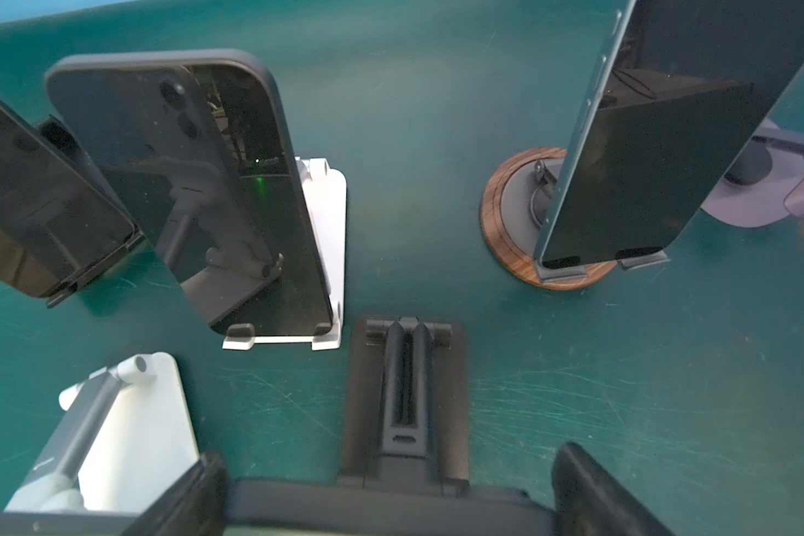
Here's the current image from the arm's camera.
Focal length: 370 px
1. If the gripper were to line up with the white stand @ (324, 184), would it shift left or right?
left
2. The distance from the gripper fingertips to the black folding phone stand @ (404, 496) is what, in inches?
0.9 inches
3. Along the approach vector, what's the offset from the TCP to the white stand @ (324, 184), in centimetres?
18.2 centimetres
